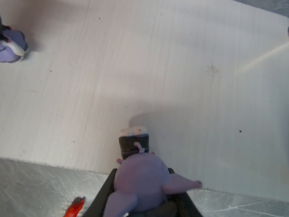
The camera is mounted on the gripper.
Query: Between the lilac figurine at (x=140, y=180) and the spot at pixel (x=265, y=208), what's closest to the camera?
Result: The lilac figurine at (x=140, y=180).
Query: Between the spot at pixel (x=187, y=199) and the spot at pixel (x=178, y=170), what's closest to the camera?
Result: The spot at pixel (x=187, y=199).
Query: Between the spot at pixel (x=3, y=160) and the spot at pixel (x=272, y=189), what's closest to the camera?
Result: The spot at pixel (x=272, y=189).
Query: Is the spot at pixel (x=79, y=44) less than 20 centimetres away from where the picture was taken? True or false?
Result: True.
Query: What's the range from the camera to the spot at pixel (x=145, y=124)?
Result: ~11 centimetres.
